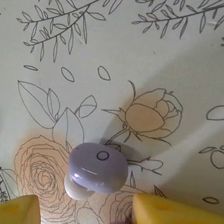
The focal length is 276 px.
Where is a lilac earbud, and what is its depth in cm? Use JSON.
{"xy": [97, 168], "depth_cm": 9.0}
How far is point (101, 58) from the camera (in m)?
0.10
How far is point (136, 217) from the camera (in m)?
0.09
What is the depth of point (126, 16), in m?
0.09
